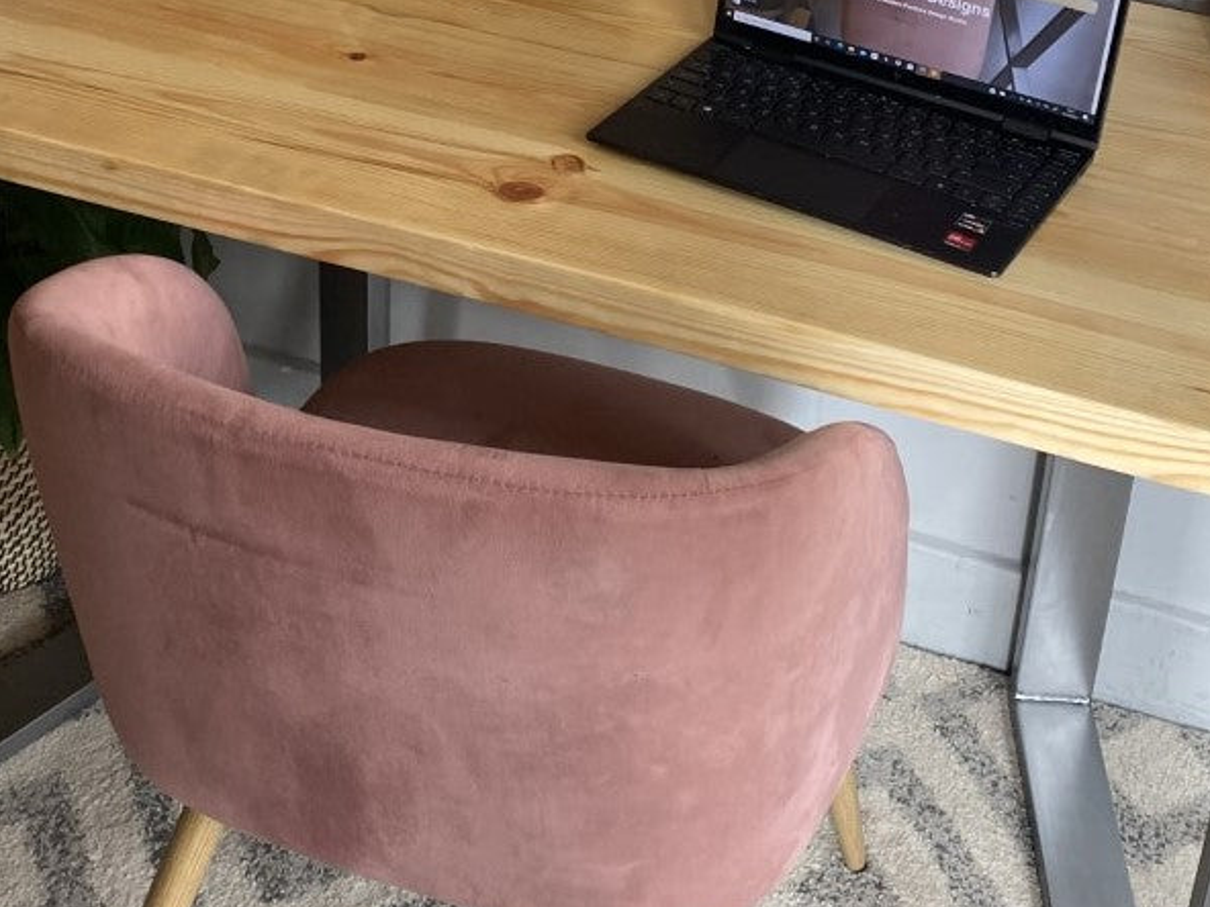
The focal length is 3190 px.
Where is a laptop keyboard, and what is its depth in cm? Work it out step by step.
Position in the image: (873, 131)
Edge pixels: (661, 78), (1065, 184)
Size in the image = sqrt((1065 - 661)**2 + (184 - 78)**2) = 418 px
Physical size ~ 29.2 cm
Distance from the camera = focal length * physical size / size in the image = 3190 * 29.2 / 418 = 222.8 cm
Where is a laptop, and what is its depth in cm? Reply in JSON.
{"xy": [900, 37], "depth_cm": 226.5}
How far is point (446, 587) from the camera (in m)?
1.818
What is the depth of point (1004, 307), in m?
2.050
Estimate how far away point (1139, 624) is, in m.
2.767
